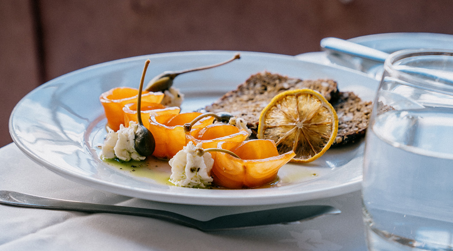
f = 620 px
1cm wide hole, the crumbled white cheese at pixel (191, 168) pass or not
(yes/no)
no
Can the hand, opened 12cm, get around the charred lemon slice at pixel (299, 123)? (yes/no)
yes
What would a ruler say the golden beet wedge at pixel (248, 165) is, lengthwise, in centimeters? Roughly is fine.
5cm
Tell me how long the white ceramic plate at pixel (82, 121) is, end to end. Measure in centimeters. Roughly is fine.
25cm
